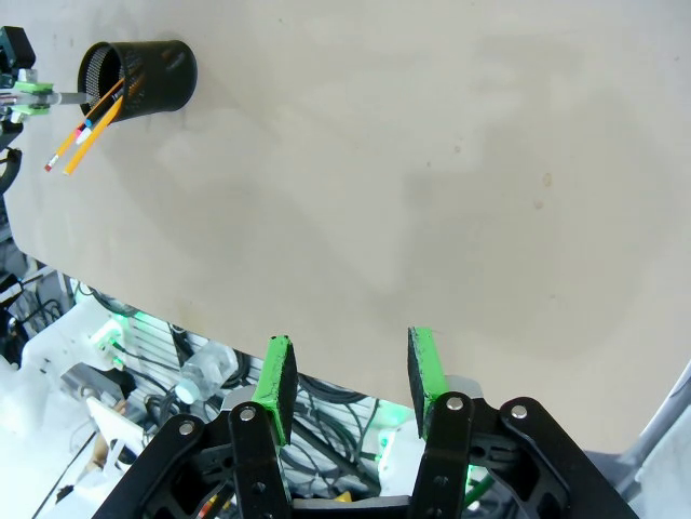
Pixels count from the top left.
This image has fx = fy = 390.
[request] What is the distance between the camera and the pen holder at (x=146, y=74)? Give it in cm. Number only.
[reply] 29.0
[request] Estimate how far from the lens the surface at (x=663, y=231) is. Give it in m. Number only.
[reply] 0.261
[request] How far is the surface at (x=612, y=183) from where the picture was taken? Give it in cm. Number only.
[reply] 26.4
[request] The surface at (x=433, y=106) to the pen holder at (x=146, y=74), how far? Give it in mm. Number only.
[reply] 255
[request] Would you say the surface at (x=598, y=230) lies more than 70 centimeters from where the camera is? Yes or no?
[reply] No
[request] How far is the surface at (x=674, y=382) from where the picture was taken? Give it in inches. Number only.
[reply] 12.1
